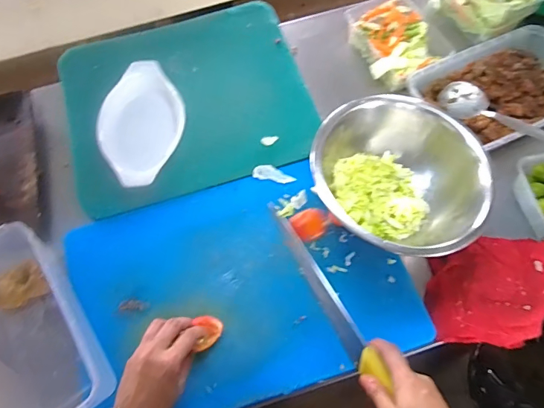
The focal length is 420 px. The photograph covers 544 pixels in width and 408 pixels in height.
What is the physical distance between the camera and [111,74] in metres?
0.670

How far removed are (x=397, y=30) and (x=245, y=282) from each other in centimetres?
48.3

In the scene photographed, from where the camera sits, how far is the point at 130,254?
582 millimetres

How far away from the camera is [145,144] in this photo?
627 millimetres

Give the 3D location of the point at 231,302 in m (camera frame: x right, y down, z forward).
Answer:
(-0.054, 0.133, 0.566)

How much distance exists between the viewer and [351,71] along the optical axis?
2.448 ft

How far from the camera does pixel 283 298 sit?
565 millimetres

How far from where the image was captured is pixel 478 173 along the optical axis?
0.542 meters

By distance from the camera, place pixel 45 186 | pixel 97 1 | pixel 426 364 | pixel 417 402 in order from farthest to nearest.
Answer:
1. pixel 426 364
2. pixel 45 186
3. pixel 417 402
4. pixel 97 1

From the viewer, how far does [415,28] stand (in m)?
0.717

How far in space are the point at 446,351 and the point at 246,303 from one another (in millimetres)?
758

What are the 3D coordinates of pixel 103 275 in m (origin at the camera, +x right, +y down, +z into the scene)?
(-0.228, 0.096, 0.565)

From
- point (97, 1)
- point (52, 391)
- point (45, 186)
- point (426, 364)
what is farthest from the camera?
point (426, 364)

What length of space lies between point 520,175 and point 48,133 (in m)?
0.734

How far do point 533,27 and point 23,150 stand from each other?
33.29 inches

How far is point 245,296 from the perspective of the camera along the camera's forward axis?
1.868ft

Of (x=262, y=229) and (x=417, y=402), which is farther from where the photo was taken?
(x=262, y=229)

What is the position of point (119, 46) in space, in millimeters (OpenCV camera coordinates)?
(-253, -261, 693)

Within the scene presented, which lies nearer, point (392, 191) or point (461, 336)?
point (461, 336)

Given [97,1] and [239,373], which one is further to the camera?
[239,373]

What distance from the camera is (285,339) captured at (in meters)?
0.550

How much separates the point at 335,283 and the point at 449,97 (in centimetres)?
35.6

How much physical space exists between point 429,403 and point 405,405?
23 millimetres
